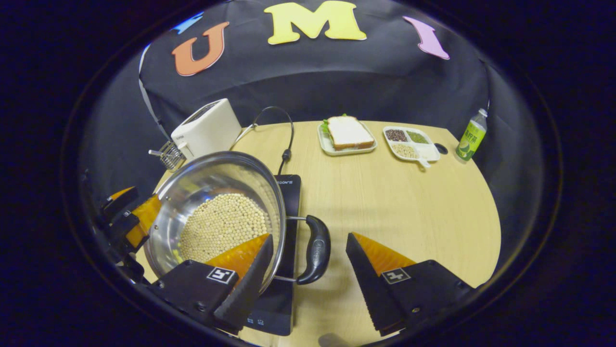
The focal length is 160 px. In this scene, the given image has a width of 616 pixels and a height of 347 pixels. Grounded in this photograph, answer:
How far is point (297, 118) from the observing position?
1.918 feet

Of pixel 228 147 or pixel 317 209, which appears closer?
pixel 317 209

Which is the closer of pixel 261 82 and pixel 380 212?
pixel 380 212

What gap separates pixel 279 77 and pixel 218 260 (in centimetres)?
59.0

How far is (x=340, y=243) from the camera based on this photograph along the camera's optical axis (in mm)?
237

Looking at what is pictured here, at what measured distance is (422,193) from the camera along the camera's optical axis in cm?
27.4

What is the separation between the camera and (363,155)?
1.214 ft

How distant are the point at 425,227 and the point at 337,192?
0.204 metres

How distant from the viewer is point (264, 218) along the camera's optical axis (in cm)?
21.1

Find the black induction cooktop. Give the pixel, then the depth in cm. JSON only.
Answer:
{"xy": [284, 270], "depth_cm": 17.0}

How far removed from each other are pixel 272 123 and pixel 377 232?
0.541m

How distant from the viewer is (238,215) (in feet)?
0.724

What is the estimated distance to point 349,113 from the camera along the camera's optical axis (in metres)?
0.560

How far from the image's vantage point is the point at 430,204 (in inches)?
9.96

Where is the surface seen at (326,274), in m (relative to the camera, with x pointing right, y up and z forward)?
(0.026, -0.176, 0.200)

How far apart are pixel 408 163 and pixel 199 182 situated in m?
0.470

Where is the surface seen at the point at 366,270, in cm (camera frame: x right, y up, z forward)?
(4.1, -7.5, 8.6)

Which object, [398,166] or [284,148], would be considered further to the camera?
[284,148]

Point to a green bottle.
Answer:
(471, 135)

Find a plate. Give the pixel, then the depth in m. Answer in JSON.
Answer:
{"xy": [328, 147], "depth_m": 0.386}
